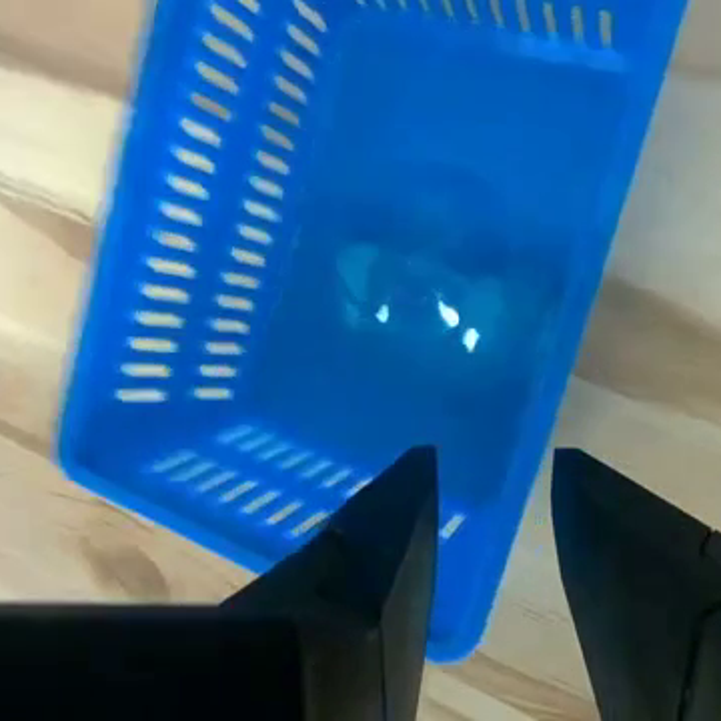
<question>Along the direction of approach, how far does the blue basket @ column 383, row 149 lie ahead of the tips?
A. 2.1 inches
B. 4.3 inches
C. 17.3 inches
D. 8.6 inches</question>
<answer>B</answer>
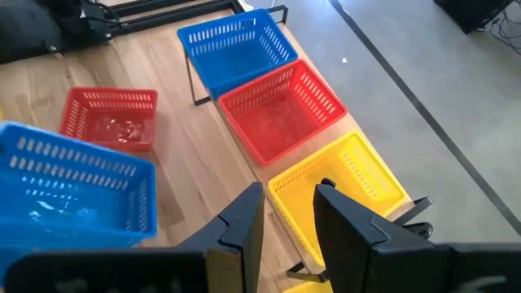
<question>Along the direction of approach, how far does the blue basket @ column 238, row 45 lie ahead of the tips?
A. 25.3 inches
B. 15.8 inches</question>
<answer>B</answer>
